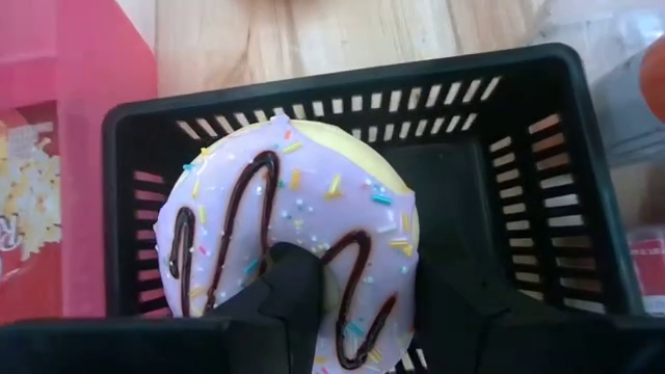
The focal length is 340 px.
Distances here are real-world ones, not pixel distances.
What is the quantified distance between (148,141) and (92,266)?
0.05m

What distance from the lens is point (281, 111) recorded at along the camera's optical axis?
0.12 m

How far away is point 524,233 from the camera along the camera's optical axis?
133mm

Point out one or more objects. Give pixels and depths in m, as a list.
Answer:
- purple-frosted doughnut (297, 234): 0.090 m
- black slotted basket (519, 178): 0.134 m

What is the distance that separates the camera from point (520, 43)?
17.0 cm

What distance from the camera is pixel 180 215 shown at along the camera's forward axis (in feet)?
0.32

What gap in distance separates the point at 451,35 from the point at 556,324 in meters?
0.17

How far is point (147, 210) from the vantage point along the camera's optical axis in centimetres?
12.3

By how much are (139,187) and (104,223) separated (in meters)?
0.02

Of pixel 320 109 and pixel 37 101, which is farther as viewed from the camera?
pixel 37 101

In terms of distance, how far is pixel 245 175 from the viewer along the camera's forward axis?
0.297 feet

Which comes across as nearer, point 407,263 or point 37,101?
point 407,263

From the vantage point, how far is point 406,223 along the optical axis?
8.7cm

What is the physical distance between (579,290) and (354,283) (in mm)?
81

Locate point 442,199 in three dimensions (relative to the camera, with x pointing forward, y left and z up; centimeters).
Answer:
(15.4, -4.9, -0.4)

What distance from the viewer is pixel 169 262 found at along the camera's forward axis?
10.2 centimetres

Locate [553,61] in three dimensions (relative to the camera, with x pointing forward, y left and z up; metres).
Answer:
(0.107, -0.070, 0.041)
